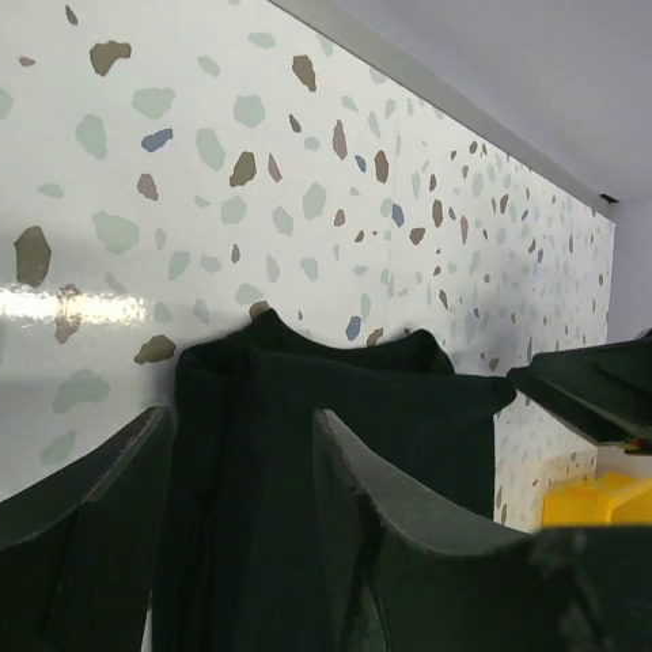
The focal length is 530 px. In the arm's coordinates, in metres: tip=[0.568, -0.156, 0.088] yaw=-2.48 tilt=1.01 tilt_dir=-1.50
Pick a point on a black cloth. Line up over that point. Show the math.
Black cloth: at (238, 587)
Spot straight below the gripper: (113, 383)
Error right in the image ≈ 0.046 m
Error up in the image ≈ -0.092 m
Image right, in the arm's axes = (cos(yaw), sin(yaw)) = (cos(-2.48), sin(-2.48)) = (-0.789, -0.614)
Image up, in the arm's axes = (-sin(yaw), cos(yaw)) = (0.614, -0.789)
Move = error right × image right + error up × image up = 0.046 × (-0.789, -0.614) + (-0.092) × (0.614, -0.789) = (-0.093, 0.044) m
Target = tip + move = (0.568, -0.156) + (-0.093, 0.044) = (0.475, -0.112) m
Distance to move = √((-0.093)² + 0.044²) = 0.103 m
Already lined up (within 0.02 m)? 0.103 ≥ 0.02, so no
